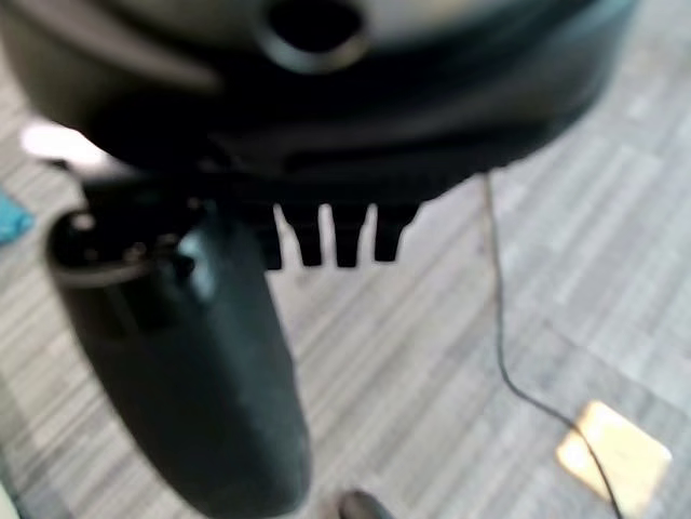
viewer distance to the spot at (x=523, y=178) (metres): 0.714
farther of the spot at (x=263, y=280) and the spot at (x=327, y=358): spot at (x=327, y=358)
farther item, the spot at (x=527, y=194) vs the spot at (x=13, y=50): spot at (x=527, y=194)
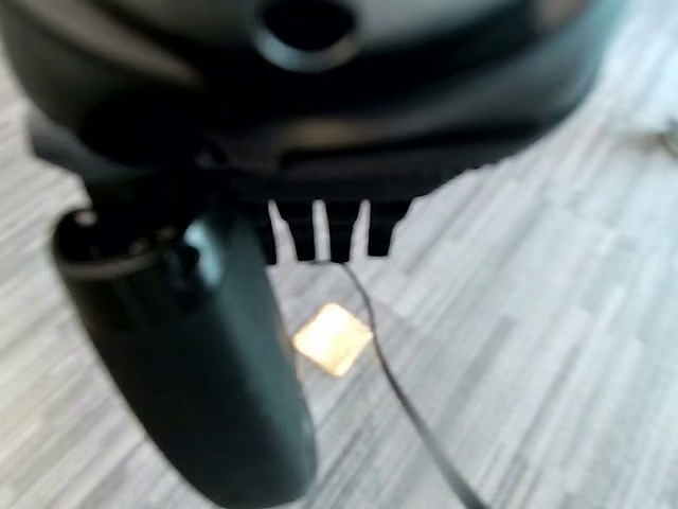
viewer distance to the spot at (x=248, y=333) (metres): 0.086
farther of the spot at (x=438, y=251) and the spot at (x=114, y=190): spot at (x=438, y=251)
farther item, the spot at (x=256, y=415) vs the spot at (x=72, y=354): spot at (x=72, y=354)
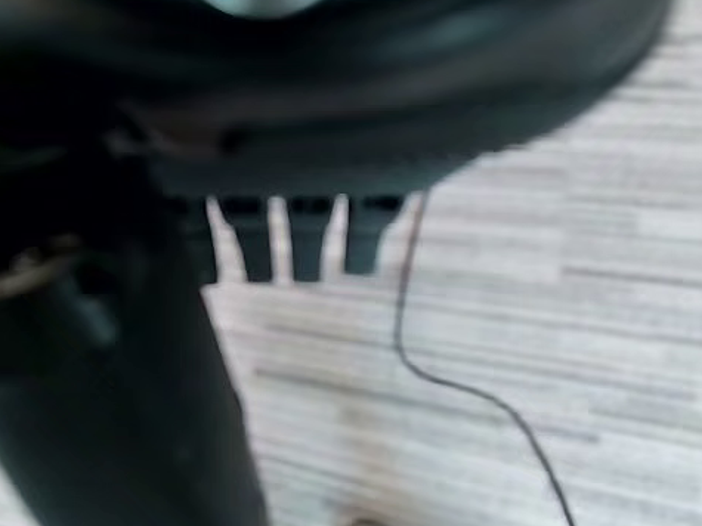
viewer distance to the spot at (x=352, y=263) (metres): 0.136
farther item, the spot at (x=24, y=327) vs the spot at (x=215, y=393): spot at (x=215, y=393)
